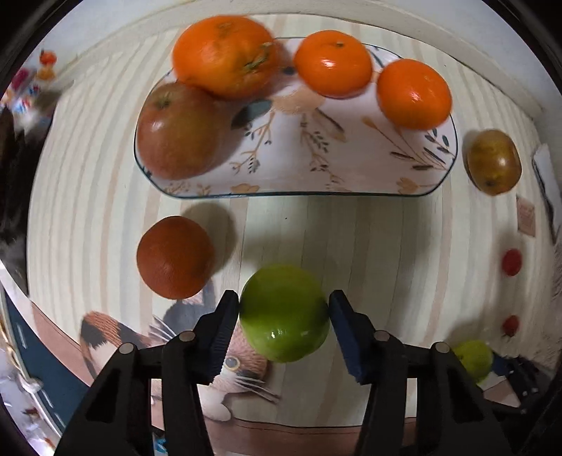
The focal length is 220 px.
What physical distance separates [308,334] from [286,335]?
12 mm

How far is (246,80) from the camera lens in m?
0.110

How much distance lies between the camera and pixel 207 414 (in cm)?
15.3

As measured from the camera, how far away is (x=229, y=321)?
9.9 centimetres

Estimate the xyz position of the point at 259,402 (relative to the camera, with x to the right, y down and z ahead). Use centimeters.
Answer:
(-2.1, 14.9, 15.2)

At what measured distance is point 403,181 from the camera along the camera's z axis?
133mm

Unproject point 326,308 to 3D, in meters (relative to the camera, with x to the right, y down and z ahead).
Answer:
(0.025, 0.040, 0.114)

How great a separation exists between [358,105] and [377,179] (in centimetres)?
7.2

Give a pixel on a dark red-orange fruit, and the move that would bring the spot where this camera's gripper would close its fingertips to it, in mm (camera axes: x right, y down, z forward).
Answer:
(175,255), offset (-61, -24, -17)

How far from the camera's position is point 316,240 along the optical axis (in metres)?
0.154

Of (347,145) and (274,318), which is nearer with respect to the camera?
(274,318)

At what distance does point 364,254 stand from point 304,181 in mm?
69

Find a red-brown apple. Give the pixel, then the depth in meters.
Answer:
(179, 129), 0.098 meters

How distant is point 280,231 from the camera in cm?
15.5

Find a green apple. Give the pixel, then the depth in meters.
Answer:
(284, 314), 0.103 meters

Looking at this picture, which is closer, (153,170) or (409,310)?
(153,170)

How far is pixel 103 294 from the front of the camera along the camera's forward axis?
16.3 centimetres

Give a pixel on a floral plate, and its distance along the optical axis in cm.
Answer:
(316,164), 14.6 cm

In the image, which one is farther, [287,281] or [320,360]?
[320,360]

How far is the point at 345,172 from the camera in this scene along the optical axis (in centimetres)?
14.2

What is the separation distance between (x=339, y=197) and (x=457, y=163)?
5.35 inches
